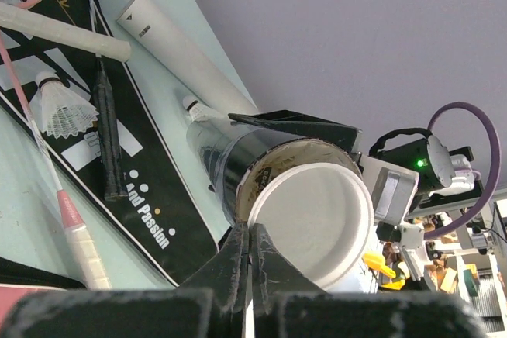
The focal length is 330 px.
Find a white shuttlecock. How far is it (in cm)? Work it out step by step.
Location: (69, 114)
Edge pixels: (42, 126), (72, 91)
Span in pixels = sqrt((72 - 42)^2 + (126 - 91)^2) = 46 px
Actual span ≈ 5.6 cm
Depth = focal length * actual span / span in pixels = 330 * 5.6 / 46 = 40.2 cm
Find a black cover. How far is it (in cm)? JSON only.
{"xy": [153, 181], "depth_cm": 49.5}
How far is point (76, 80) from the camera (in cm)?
45.3
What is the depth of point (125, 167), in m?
0.47
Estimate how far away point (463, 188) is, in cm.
54.4
